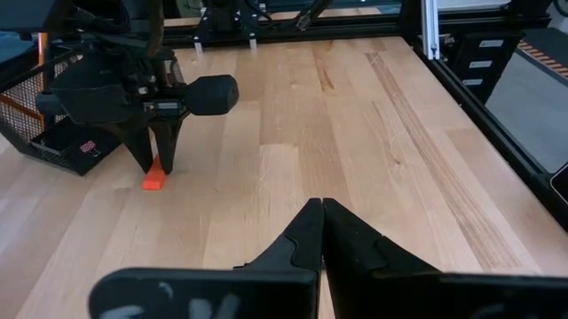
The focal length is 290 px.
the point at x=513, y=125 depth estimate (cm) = 165.6
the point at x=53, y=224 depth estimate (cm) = 28.3
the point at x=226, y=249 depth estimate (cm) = 25.9
